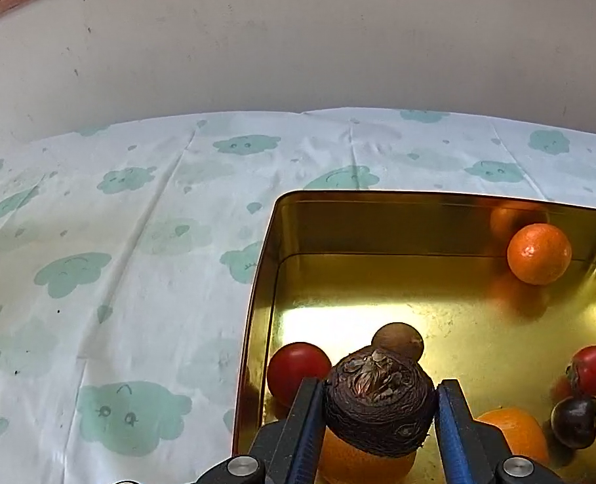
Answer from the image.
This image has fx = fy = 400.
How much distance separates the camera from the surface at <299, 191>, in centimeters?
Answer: I'd say 23.2 cm.
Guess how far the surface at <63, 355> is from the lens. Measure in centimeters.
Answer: Its depth is about 20.9 cm.
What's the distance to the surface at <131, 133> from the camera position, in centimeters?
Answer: The depth is 44.2 cm.
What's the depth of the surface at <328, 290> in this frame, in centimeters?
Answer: Its depth is about 23.8 cm.
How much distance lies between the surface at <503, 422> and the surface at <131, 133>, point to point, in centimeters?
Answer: It's about 46.5 cm.
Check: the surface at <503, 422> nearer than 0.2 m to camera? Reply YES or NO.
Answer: YES
